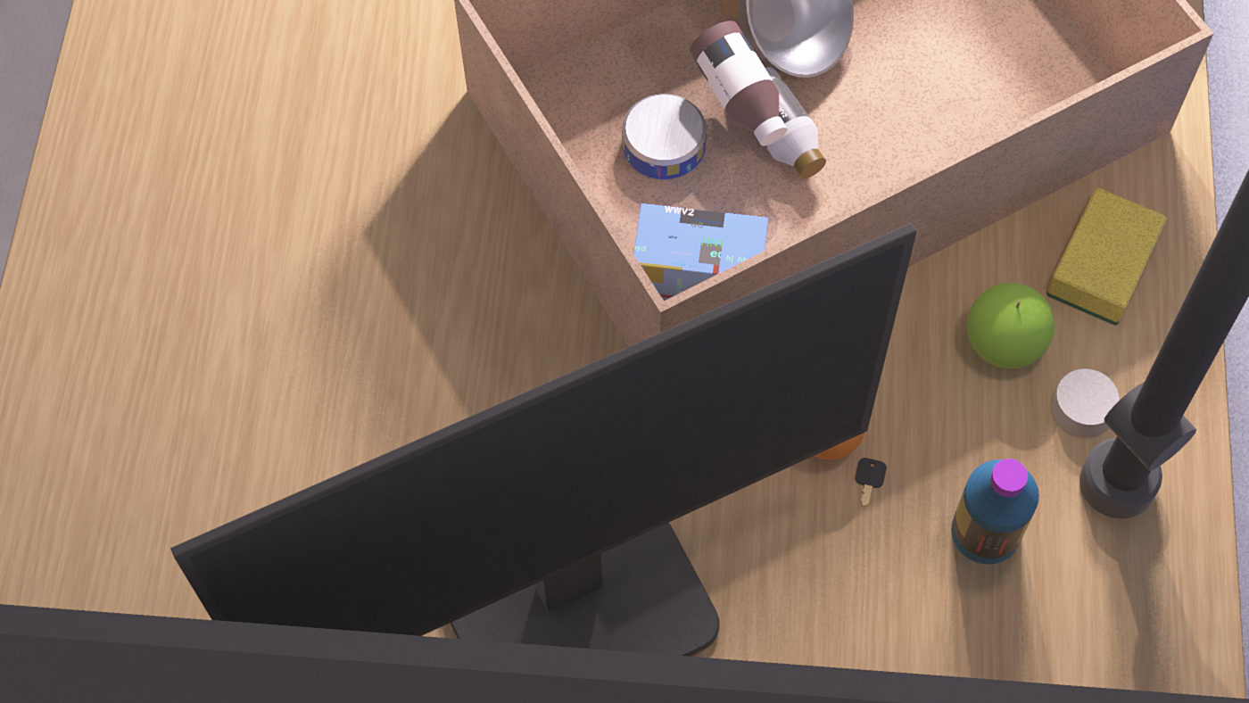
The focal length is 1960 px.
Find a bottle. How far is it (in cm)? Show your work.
Location: (995, 511)
Endpoints: (960, 497), (1028, 524)
Size in the image = √((1028 - 960)² + (524 - 497)²) = 73 px
Actual size ≈ 6.3 cm
Distance from the camera = focal length × actual size / size in the image = 1960 × 6.3 / 73 = 169.2 cm
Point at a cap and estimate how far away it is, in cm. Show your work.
Location: (1084, 401)
Endpoints: (1071, 433), (1097, 371)
Size in the image = √((1097 - 1071)² + (433 - 371)²) = 67 px
Actual size ≈ 6.4 cm
Distance from the camera = focal length × actual size / size in the image = 1960 × 6.4 / 67 = 187.2 cm
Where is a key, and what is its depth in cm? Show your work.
Location: (870, 476)
Endpoints: (863, 505), (873, 459)
Size in the image = √((873 - 863)² + (505 - 459)²) = 47 px
Actual size ≈ 4.6 cm
Distance from the camera = focal length × actual size / size in the image = 1960 × 4.6 / 47 = 191.8 cm
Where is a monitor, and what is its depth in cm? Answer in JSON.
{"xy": [574, 482], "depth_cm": 150.3}
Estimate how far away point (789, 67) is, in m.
2.005
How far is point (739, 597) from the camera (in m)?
1.776
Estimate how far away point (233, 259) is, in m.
1.939
